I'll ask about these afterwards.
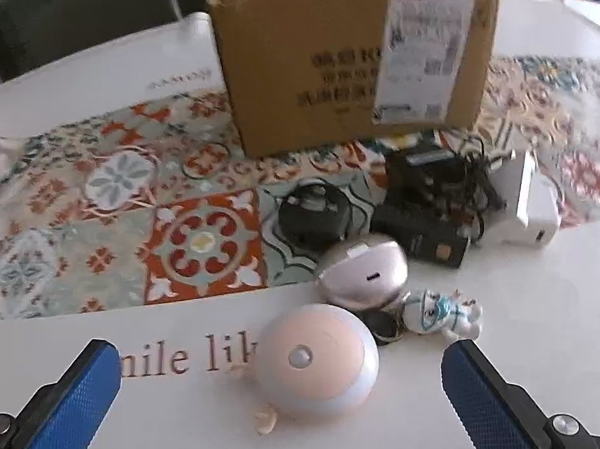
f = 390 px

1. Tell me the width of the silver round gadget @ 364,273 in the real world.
about 6.1 cm
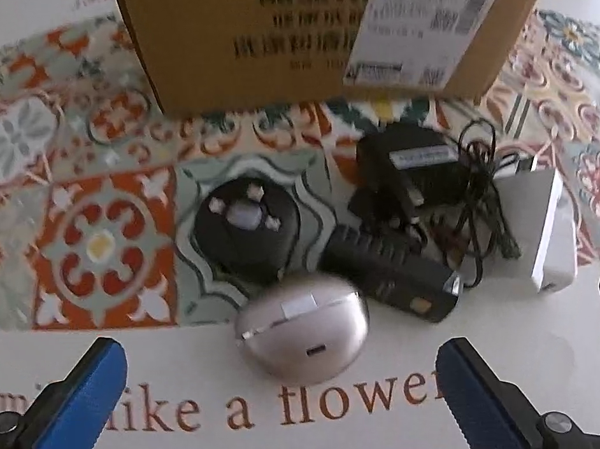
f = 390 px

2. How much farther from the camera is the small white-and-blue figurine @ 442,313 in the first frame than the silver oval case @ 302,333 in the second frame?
5.0 cm
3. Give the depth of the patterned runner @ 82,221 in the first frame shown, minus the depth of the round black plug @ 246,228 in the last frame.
15.2 cm
